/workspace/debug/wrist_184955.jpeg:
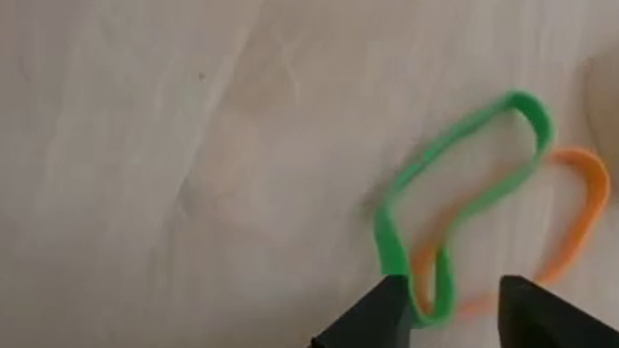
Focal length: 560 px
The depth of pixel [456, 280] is 12.8 cm.
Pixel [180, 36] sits 11.5 cm from the camera.
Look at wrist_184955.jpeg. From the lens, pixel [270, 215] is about 11.3 cm away.
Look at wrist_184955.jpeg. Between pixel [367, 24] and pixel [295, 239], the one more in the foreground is pixel [295, 239].
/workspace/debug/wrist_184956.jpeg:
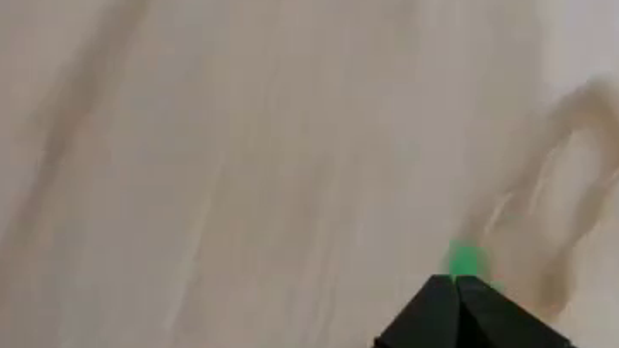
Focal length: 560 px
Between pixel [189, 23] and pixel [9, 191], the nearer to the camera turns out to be pixel [9, 191].
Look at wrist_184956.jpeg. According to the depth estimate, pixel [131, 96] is 19.6 cm from the camera.
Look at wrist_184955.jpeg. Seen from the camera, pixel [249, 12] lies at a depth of 12.2 cm.
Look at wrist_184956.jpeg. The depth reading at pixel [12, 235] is 16.4 cm.
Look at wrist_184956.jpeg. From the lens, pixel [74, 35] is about 20.0 cm away.
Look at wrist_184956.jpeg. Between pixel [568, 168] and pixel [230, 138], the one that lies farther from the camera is pixel [568, 168].
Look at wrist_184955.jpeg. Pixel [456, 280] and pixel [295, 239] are 4.2 cm apart.
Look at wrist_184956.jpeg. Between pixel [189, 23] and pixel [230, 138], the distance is 5.0 cm.
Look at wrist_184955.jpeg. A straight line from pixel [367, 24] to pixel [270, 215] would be 5.4 cm long.
